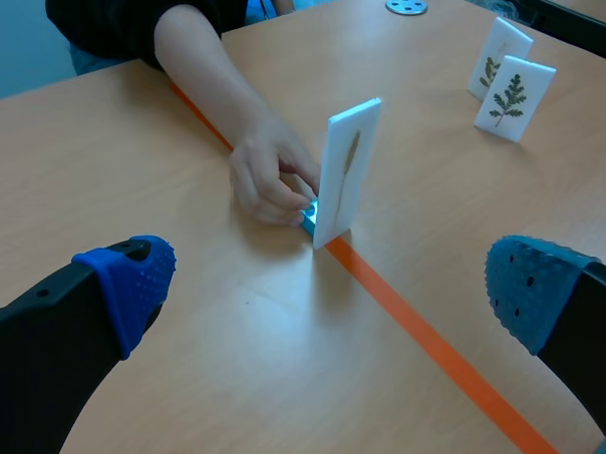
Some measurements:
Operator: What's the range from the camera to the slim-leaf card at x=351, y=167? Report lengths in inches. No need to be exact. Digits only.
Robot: 13
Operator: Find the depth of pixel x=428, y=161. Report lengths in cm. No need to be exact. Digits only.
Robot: 44
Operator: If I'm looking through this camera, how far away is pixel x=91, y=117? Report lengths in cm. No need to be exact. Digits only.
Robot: 47
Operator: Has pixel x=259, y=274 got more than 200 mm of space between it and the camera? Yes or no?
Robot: Yes
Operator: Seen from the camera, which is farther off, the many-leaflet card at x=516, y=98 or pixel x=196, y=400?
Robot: many-leaflet card at x=516, y=98
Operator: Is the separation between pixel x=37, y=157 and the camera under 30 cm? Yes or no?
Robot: No
